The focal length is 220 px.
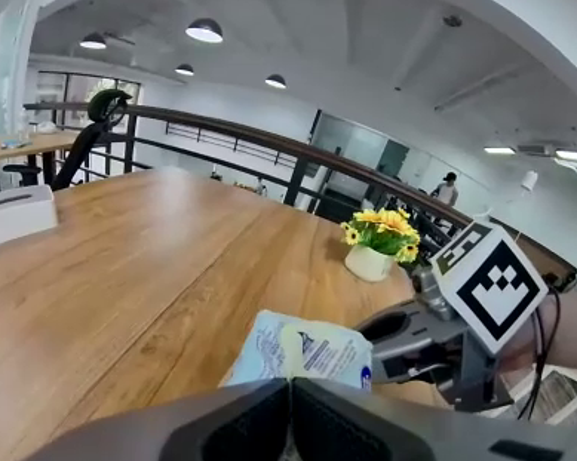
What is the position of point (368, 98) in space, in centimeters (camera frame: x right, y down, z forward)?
(195.4, -335.0, 519.1)

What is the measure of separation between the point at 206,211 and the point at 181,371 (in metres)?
0.461

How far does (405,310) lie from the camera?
19.1 centimetres

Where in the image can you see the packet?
(304, 349)

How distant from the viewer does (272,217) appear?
27.74 inches

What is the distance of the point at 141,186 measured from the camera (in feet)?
2.100

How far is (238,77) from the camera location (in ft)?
17.922

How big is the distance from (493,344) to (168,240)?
49.9 cm

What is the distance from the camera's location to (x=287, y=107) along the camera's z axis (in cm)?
565.7

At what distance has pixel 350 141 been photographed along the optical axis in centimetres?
591.9

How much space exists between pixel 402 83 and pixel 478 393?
656.5 cm

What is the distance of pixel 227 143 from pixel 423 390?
6223 millimetres

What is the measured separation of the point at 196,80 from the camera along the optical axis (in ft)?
18.430

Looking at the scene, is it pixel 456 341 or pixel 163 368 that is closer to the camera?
pixel 456 341

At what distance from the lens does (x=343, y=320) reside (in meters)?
0.360

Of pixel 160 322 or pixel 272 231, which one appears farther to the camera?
pixel 272 231

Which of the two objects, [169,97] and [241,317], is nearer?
[241,317]

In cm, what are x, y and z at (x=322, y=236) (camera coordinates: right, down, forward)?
(10.5, 1.7, 68.8)
